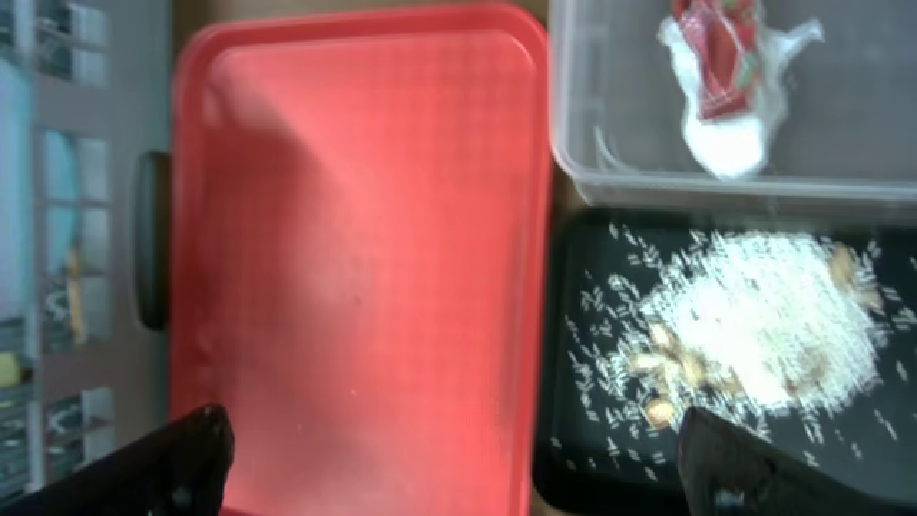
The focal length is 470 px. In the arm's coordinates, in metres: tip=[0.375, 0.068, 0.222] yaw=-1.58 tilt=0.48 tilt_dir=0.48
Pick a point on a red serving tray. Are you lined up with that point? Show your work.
Red serving tray: at (361, 192)
Where the gripper would land: (534, 310)
Offset right in the image ~ -0.130 m
Offset up in the image ~ 0.081 m
Image right, in the arm's axes = (cos(yaw), sin(yaw)) = (cos(-1.58), sin(-1.58)) = (-0.009, -1.000)
Image up, in the arm's axes = (-sin(yaw), cos(yaw)) = (1.000, -0.009)
Move = offset right * image right + offset up * image up = -0.130 * (-0.009, -1.000) + 0.081 * (1.000, -0.009) = (0.082, 0.129) m
Goal = tip + move = (0.375, 0.068) + (0.082, 0.129) = (0.457, 0.197) m
Distance to move = sqrt(0.082**2 + 0.129**2) = 0.153 m
Lined up (within 0.02 m)? 0.153 >= 0.02, so no
